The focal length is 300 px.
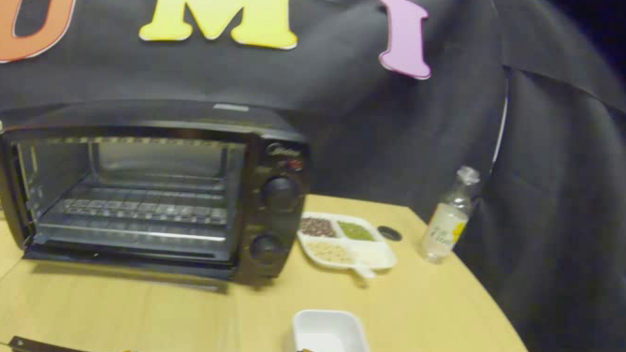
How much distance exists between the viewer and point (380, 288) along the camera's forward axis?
0.393 metres

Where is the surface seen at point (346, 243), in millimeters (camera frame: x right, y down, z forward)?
(55, 117, 459)

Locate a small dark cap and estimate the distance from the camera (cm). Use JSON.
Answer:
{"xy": [389, 232], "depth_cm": 55.9}

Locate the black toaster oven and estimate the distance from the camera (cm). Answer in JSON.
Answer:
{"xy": [259, 180], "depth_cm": 28.2}

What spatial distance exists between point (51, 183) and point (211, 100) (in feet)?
1.302

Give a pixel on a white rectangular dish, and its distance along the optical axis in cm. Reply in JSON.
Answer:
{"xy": [329, 339], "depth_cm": 25.7}

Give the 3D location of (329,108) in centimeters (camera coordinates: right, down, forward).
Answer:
(4.8, -18.7, 71.1)

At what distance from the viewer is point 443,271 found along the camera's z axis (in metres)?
0.485

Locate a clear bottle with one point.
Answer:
(449,217)

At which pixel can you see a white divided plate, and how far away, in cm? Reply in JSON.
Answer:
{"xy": [345, 242], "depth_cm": 46.4}

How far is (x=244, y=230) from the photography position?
11.76 inches

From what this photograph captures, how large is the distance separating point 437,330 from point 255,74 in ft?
2.091

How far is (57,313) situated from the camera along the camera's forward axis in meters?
0.186

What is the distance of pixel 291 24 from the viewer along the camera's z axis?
62.9 cm

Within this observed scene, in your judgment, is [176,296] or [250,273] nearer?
[176,296]

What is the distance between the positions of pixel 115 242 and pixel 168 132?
16.6 cm

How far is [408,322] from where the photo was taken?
1.098 feet

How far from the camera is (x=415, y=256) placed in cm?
50.7

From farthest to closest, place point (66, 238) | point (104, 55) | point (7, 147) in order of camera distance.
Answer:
point (104, 55) → point (66, 238) → point (7, 147)

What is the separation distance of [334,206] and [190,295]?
0.387 m

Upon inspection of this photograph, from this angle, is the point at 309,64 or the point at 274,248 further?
the point at 309,64

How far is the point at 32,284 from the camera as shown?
0.676 ft
